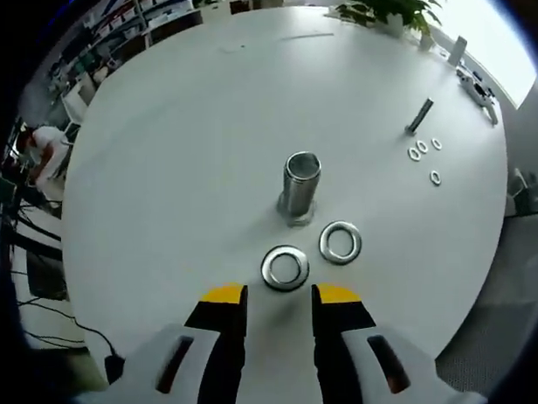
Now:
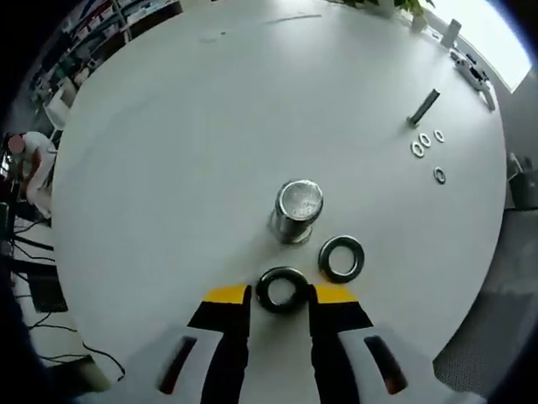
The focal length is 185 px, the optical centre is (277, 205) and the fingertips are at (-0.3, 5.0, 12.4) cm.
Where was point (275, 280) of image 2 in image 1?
[279, 257]
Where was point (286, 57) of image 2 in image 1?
[299, 70]
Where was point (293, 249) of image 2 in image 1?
[295, 229]
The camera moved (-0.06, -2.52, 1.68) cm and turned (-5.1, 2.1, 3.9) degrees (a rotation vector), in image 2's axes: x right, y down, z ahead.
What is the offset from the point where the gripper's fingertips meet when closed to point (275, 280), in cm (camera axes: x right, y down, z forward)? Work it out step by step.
In image 1: (279, 257)
Lens distortion: small
Without the rotation = (279, 257) rotated by (5.1, -2.1, -3.9) degrees = (275, 240)
Parallax in y = 240 - 280 = -40 px
Pixels from centre = 240 - 205 = 35 px
Depth = (focal length * move down - pixels from centre * move ahead) / parallax = (185 * (-2.52) - 35 * 1.68) / (-40) = (-466.2 - 58.8) / (-40) = -525 / (-40) = 13.1 cm
Right of the camera: about -0.1 cm
Down from the camera: about 5.6 cm
From the fingertips = (right, down, depth) - fingertips = (-0.1, 5.6, 13.1) - (-0.3, 5.0, 12.4) = (0.2, 0.6, 0.7) cm
Between the fingers? maybe
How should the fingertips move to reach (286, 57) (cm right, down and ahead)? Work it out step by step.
In image 1: (299, 70)
Lens distortion: too large to triangulate
Depth: about 19.7 cm
Right of the camera: about 1.3 cm
Down from the camera: about -20.6 cm
From the fingertips = (right, down, depth) - fingertips = (1.3, -20.6, 19.7) - (-0.3, 5.0, 12.4) = (1.6, -25.6, 7.3) cm
Between the fingers? no
